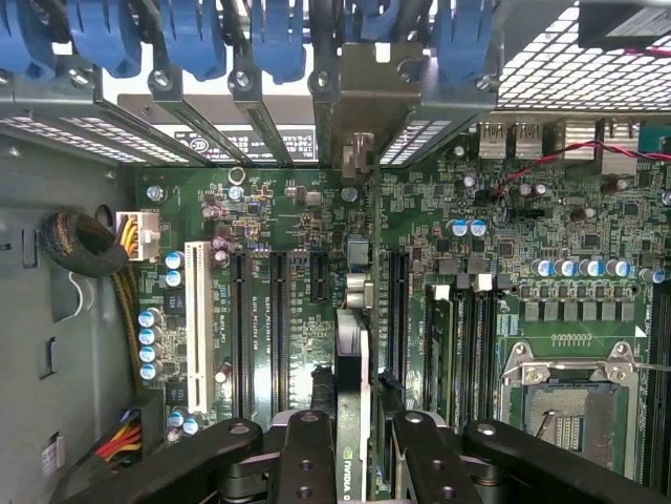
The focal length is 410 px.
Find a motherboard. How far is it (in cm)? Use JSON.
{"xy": [499, 293], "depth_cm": 20.4}
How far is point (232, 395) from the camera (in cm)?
21.6
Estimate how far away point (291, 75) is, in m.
0.097
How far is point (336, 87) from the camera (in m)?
0.105
